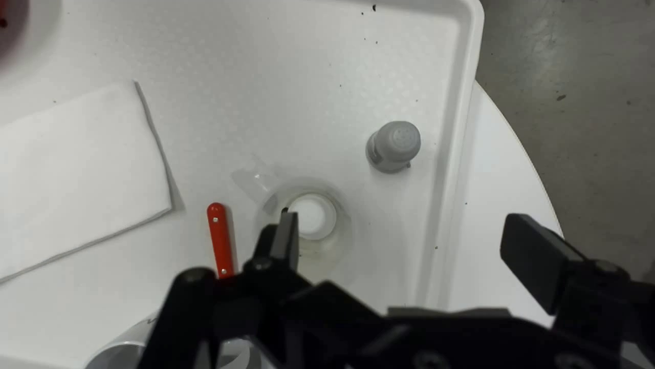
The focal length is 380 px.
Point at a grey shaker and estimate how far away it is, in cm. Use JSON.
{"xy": [396, 146], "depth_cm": 30.4}
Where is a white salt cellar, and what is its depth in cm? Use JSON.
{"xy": [315, 218], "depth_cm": 37.0}
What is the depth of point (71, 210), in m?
0.374
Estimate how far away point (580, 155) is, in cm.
113.4
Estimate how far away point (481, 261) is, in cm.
37.3
